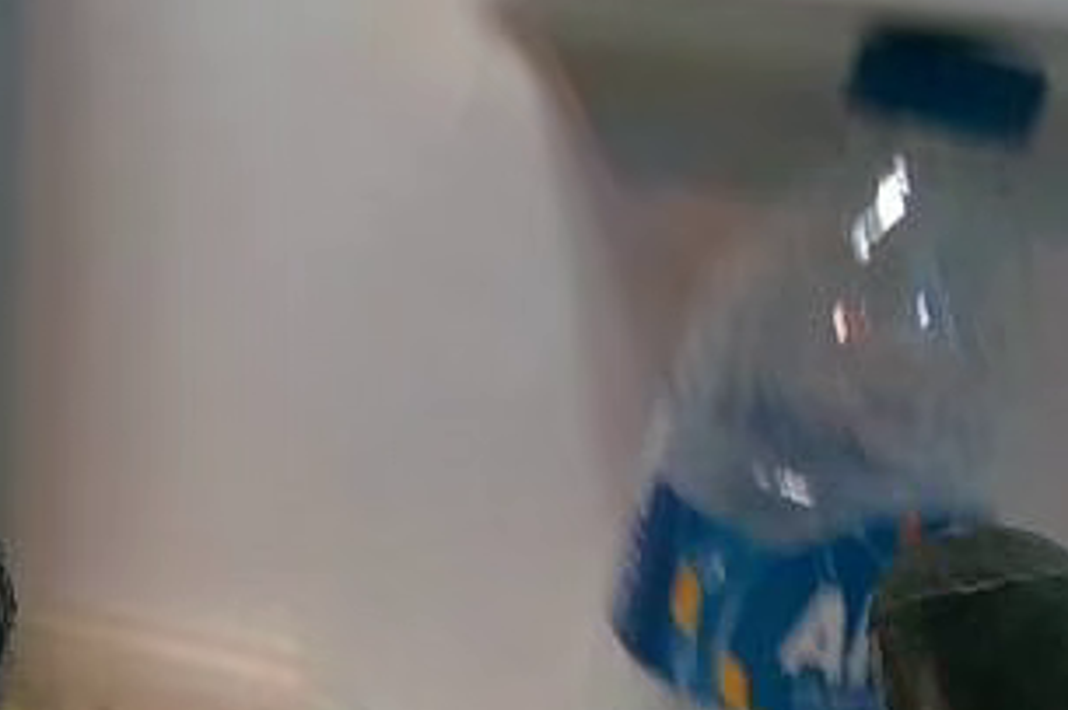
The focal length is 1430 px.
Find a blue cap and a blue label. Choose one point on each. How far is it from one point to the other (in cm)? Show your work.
Blue cap: at (968, 85), depth ≈ 20.3 cm
Blue label: at (747, 627), depth ≈ 22.1 cm
Difference in the image plane ≈ 8.4 cm
Depth difference = 22.1 - 20.3 = 1.8 cm
Distance = sqrt(difference in the image plane^2 + depth difference^2) = sqrt(8.4^2 + 1.8^2) = 8.6 cm
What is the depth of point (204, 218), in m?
0.264
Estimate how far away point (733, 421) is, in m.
0.218
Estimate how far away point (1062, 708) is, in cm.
7.8
